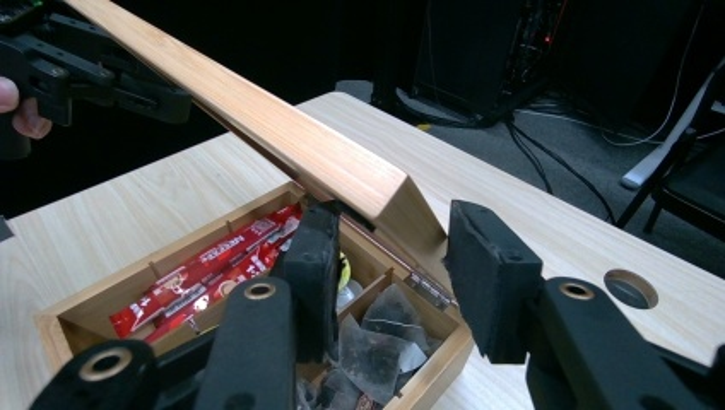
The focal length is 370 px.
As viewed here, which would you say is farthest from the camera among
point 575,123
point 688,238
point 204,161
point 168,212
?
point 575,123

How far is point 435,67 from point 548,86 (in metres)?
0.765

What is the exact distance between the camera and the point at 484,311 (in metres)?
0.077

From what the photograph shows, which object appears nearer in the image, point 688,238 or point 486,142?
point 688,238

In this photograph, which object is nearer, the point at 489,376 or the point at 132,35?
the point at 132,35

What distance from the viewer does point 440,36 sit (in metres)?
1.604

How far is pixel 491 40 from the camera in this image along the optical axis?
1508 mm

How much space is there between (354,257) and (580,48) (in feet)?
6.091

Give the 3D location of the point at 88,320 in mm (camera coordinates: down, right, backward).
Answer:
(89, -209, -282)

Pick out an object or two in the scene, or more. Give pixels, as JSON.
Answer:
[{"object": "hinge", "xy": [430, 287]}]

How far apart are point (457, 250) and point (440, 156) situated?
0.476 meters

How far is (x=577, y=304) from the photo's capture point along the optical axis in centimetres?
6.2

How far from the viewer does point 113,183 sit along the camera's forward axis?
19.11 inches

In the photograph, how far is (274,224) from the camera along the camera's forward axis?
1.067ft

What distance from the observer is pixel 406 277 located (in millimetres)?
295

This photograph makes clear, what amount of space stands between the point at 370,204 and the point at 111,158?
42.87 inches

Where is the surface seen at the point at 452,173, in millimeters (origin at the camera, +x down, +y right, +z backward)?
(-44, 127, -521)

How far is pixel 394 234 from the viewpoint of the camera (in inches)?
3.26
